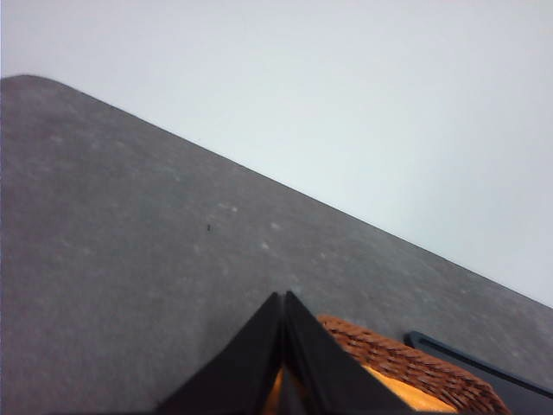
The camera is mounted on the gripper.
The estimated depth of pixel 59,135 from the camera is 0.509m.
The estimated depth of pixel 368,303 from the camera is 0.522m.
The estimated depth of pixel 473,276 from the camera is 0.879m.
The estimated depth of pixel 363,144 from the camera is 0.753m.
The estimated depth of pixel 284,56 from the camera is 0.675m.
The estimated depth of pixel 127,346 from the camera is 0.286m.
